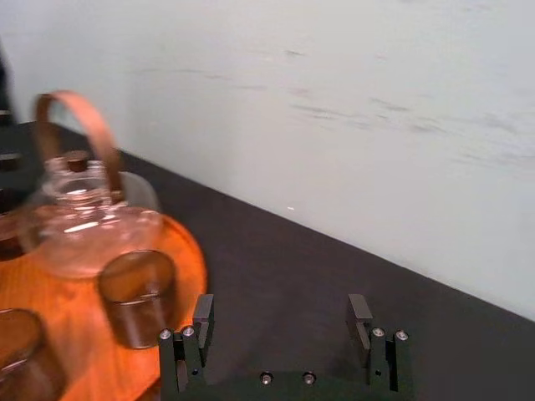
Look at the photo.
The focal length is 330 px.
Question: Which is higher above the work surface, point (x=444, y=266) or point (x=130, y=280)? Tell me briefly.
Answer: It's point (x=130, y=280).

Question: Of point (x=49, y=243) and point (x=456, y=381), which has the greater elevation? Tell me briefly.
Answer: Point (x=49, y=243) is higher.

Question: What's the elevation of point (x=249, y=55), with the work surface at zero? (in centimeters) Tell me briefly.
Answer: It's 21.0 cm up.

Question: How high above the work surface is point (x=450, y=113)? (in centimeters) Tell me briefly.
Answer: It's 18.3 cm up.

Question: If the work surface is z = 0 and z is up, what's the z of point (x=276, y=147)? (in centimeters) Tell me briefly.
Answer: Its height is 9.9 cm.

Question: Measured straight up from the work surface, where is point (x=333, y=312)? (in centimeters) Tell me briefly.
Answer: Its height is 0.0 cm.

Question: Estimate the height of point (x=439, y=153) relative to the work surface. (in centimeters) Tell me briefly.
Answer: It's 14.3 cm up.

